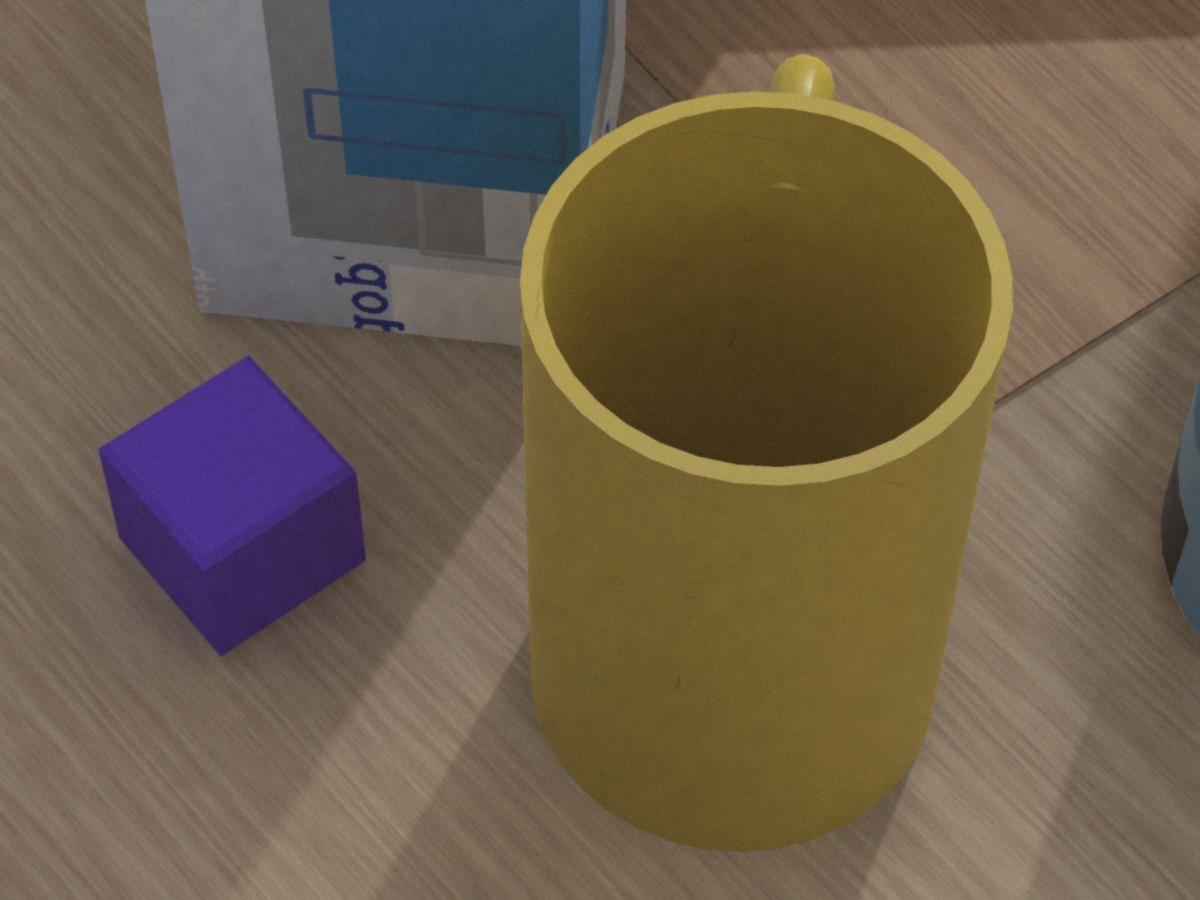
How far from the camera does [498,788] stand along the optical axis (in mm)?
508

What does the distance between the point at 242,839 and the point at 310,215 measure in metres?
0.111

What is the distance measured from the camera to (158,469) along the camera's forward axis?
19.91 inches

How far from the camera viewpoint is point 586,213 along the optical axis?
44.7cm

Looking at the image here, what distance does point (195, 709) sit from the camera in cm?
51.6

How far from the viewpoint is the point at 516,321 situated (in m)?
0.552

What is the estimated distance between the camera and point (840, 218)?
464mm

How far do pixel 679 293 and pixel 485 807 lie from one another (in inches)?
3.69

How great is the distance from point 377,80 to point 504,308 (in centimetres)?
6.3

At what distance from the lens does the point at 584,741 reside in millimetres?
493

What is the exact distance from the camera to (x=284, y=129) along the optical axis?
1.688ft

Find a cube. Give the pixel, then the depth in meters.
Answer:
[234, 504], 0.502 meters

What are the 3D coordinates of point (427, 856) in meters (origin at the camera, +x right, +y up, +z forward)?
(-0.029, -0.067, 0.501)

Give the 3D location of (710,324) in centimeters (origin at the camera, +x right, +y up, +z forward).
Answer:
(1.8, 2.0, 49.1)

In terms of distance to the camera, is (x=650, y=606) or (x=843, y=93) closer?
(x=650, y=606)

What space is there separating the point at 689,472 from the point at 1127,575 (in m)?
0.147

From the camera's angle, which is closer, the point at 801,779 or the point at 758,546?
the point at 758,546

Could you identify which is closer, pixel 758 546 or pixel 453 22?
pixel 758 546
